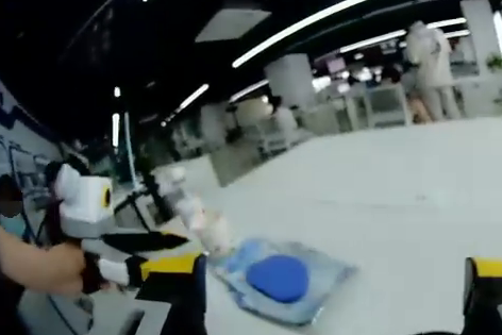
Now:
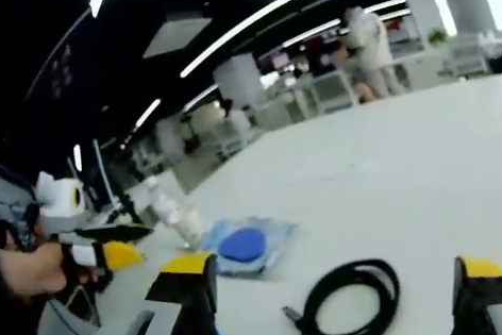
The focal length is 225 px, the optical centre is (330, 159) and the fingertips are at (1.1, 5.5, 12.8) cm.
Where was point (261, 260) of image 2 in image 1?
[303, 306]
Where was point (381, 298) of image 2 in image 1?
out of view
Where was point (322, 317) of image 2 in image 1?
out of view
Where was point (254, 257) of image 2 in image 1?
[294, 299]
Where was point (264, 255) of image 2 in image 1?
[306, 299]
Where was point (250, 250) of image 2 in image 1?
[288, 287]
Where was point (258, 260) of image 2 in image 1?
[299, 304]
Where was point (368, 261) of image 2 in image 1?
out of view
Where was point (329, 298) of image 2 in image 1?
out of view
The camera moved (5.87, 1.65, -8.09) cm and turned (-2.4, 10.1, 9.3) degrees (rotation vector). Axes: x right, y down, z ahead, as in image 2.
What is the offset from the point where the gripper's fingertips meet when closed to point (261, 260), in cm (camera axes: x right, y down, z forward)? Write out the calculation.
In image 1: (303, 306)
Lens distortion: too large to triangulate
Estimated depth ≈ 29.5 cm
Right of the camera ≈ -10.2 cm
Down from the camera ≈ 14.7 cm
Offset = (right, down, depth) - fingertips = (-10.2, 14.7, 29.5) - (1.1, 5.5, 12.8) = (-11.3, 9.2, 16.7) cm
Between the fingers? no
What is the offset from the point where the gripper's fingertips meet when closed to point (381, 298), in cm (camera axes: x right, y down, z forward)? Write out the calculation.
In image 1: out of view, so can't triangulate
Estimated depth ≈ 18.6 cm
Right of the camera ≈ 4.9 cm
Down from the camera ≈ 13.5 cm
Offset = (right, down, depth) - fingertips = (4.9, 13.5, 18.6) - (1.1, 5.5, 12.8) = (3.8, 8.0, 5.8) cm
Between the fingers? no
